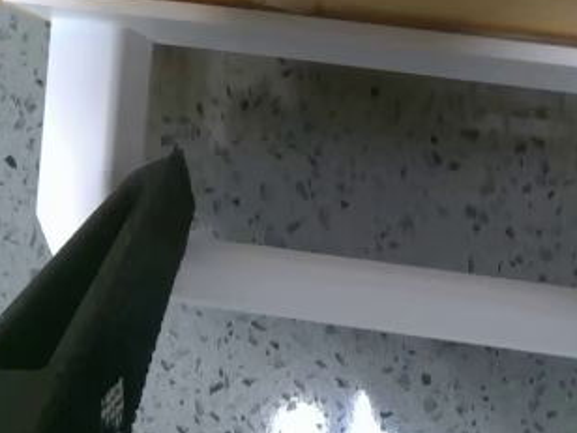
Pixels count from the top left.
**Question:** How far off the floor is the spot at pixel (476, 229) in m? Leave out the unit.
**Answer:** 0.000

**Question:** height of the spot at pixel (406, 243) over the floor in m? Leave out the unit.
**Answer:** 0.000

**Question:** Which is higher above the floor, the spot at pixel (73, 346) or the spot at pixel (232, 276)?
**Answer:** spot at pixel (73, 346)

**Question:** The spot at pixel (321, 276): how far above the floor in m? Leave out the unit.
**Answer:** 0.042

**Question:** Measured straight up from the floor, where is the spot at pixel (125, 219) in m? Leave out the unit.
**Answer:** 0.059

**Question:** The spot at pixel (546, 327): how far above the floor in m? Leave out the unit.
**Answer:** 0.042

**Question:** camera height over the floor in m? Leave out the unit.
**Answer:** 0.158

